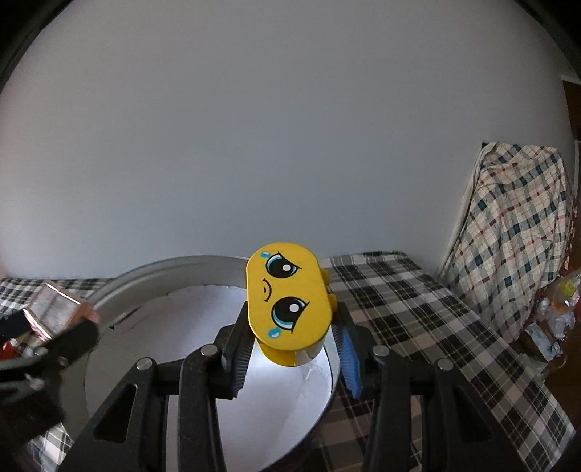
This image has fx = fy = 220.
Is the yellow face toy at pixel x=291, y=307's width under 0.1 m? Return a boolean.
True
Any idea how far the yellow face toy at pixel x=291, y=307 is from the black-and-white checked cover at pixel x=410, y=313?
approx 0.239 m
